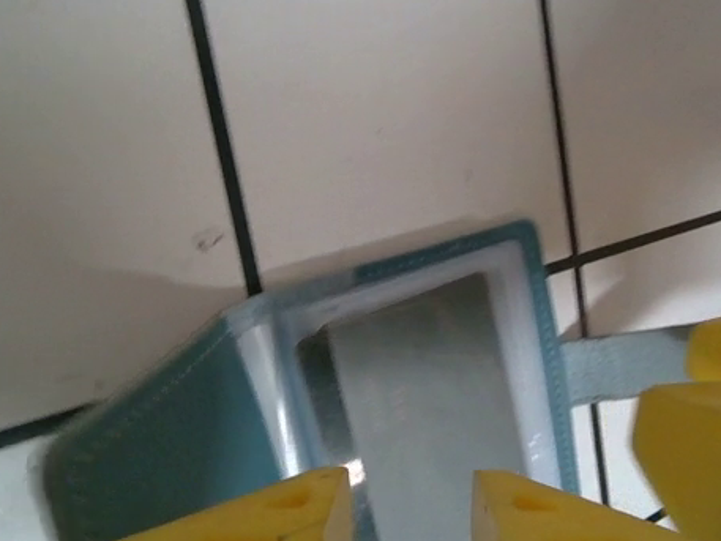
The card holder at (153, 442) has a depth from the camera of 13.4 centimetres.
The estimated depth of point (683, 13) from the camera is 20.3 centimetres.
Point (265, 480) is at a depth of 14.7 centimetres.
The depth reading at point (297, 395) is 15.0 centimetres.
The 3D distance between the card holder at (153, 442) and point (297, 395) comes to 3.3 centimetres.
